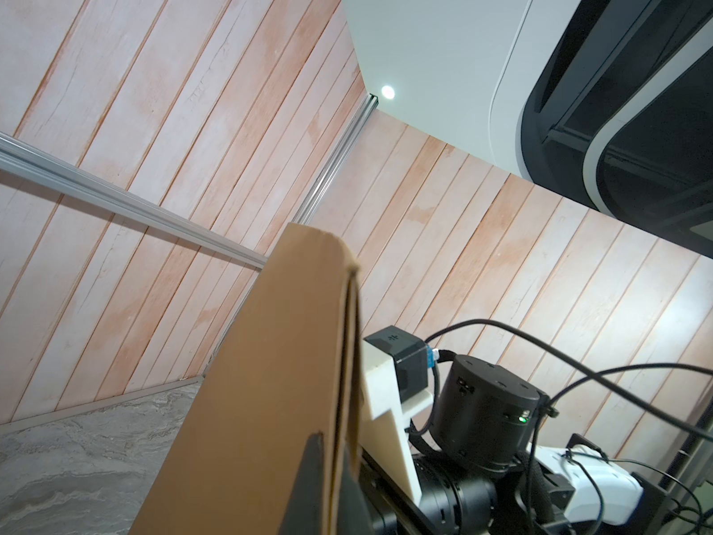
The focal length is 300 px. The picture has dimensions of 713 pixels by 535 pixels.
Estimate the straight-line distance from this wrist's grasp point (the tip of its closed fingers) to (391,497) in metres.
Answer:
0.104

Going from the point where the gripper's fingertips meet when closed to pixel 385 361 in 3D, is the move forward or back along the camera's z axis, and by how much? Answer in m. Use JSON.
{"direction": "forward", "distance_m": 0.060}

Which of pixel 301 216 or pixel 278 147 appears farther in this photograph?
pixel 301 216

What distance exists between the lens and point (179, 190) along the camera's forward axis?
0.524m

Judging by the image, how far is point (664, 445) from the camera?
0.714 metres

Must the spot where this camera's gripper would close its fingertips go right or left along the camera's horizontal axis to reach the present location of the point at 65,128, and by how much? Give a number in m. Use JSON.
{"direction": "left", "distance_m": 0.351}

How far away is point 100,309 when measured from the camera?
1.578 feet

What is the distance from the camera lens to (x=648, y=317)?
0.763 m

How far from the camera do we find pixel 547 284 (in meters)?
0.809

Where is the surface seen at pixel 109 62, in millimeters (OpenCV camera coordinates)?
(-314, -244, 353)

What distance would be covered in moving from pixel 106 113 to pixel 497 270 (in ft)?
2.835

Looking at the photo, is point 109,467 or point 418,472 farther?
point 109,467

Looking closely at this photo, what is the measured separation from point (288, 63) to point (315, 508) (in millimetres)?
728

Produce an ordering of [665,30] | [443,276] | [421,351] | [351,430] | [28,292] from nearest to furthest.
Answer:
1. [351,430]
2. [421,351]
3. [28,292]
4. [443,276]
5. [665,30]

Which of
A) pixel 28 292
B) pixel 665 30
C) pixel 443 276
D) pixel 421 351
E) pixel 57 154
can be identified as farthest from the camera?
pixel 665 30

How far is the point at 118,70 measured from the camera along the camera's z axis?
0.364 m

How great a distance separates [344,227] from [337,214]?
4.5cm

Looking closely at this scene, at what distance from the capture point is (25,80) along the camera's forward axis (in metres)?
0.287

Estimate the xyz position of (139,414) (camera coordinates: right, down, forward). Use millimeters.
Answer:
(-446, 283, 562)

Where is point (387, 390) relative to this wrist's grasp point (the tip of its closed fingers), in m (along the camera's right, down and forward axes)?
(0.026, 0.007, 0.062)

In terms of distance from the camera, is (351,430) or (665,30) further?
(665,30)

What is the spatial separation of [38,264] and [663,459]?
47.66 inches

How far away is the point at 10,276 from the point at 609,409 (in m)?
1.138

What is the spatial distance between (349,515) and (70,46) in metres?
0.500

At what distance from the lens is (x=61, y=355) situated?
0.448 meters

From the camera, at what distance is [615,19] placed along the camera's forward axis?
1.934 m

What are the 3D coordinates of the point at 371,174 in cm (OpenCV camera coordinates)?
(3.9, -26.1, 92.1)
